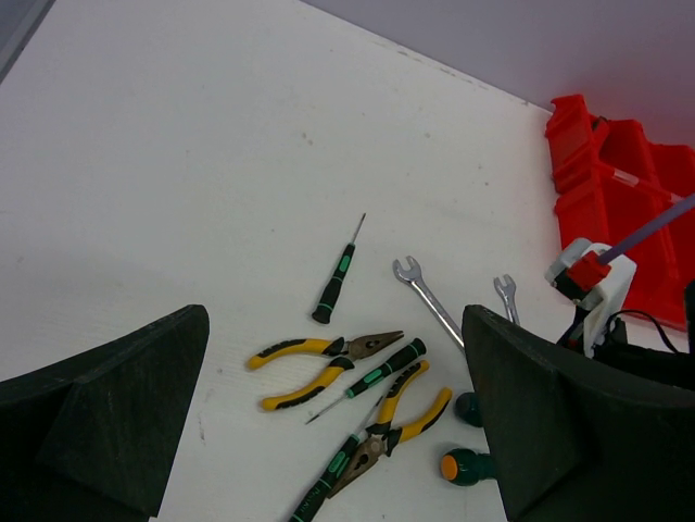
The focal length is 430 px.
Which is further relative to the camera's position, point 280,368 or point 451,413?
point 451,413

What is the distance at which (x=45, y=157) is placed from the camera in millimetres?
392

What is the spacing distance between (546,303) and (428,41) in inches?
16.52

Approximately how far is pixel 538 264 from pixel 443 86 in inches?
11.85

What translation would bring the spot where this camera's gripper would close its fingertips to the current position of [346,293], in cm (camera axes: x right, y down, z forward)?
(0.3, 1.1, 30.4)

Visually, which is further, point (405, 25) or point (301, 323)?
point (405, 25)

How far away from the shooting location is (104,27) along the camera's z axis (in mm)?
466

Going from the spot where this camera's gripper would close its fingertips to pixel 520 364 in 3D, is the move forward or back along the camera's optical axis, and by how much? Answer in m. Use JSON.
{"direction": "back", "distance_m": 0.050}

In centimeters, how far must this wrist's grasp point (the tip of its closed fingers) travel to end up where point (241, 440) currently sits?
26.8

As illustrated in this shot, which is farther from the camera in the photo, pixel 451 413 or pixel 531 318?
pixel 531 318

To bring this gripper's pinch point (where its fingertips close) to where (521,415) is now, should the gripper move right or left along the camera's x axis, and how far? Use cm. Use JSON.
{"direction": "right", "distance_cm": 4.7}

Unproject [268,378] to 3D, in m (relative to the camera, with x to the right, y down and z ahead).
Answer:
(-0.075, 0.103, 0.391)

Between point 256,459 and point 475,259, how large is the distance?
0.34 metres

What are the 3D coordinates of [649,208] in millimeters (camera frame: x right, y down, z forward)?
(429, -84, 599)

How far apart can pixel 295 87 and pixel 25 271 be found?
35.7 cm

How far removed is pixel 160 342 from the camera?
0.374 feet

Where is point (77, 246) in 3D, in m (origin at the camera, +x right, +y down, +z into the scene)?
(-0.242, -0.019, 0.374)

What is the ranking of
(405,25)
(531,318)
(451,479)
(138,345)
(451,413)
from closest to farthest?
(138,345) → (451,479) → (451,413) → (531,318) → (405,25)

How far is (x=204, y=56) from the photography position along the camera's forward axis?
1.644 feet

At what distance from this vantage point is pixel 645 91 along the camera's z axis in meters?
0.67

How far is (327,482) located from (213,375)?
5.38 inches

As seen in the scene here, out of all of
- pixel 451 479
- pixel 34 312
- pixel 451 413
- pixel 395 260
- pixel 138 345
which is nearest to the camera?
pixel 138 345

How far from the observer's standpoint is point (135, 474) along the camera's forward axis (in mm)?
101

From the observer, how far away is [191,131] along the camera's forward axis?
0.46 meters

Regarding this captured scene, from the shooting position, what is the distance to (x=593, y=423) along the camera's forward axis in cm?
7.0

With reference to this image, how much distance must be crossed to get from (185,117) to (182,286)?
19.4 cm

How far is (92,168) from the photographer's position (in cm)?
40.4
